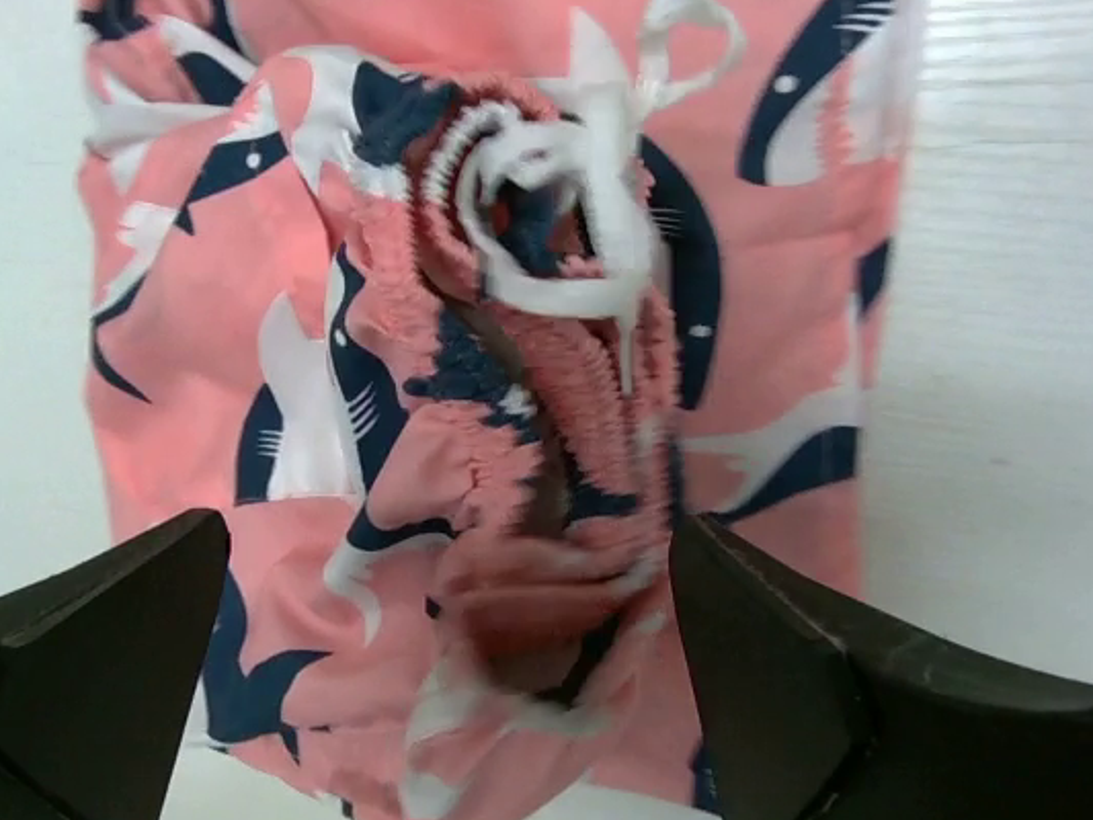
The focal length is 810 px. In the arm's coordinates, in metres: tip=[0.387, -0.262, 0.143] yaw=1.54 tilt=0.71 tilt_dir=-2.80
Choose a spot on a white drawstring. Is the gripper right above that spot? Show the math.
White drawstring: pixel (585, 156)
Spot straight below the gripper: (577, 403)
Error right in the picture ≈ 0.016 m
Error up in the picture ≈ 0.070 m
Picture right, in the arm's axes = (cos(yaw), sin(yaw)) = (cos(1.54), sin(1.54)) = (0.031, 1.000)
Picture up, in the arm's axes = (-sin(yaw), cos(yaw)) = (-1.000, 0.031)
Move = error right · picture right + error up · picture up = 0.016 · (0.031, 1.000) + 0.070 · (-1.000, 0.031) = (-0.070, 0.018) m
New position = tip + move = (0.387, -0.262) + (-0.070, 0.018) = (0.317, -0.244) m
Distance to move = √((-0.070)² + 0.018²) = 0.072 m
Lined up (within 0.02 m)? 0.072 ≥ 0.02, so no
